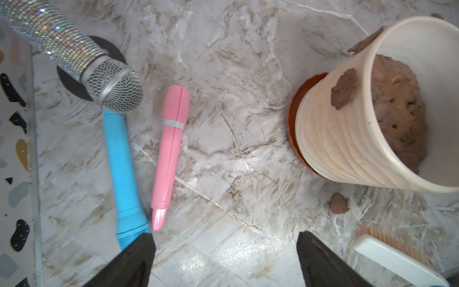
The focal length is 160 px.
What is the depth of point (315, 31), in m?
0.382
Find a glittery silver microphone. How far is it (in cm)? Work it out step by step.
Pixel: (35, 19)
Edges: (58, 65), (85, 34)
Apparent span = sqrt((85 - 58)^2 + (65 - 34)^2) = 41 px
Actual span ≈ 3.6 cm
Depth = focal length * actual span / apparent span = 160 * 3.6 / 41 = 14.0 cm
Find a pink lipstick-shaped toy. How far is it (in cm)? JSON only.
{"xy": [176, 107], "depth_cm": 27.4}
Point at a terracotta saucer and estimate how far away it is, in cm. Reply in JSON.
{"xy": [303, 90], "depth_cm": 33.4}
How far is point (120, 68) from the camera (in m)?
0.160
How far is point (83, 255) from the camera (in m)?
0.270
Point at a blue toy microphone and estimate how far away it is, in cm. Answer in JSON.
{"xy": [131, 222], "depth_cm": 24.8}
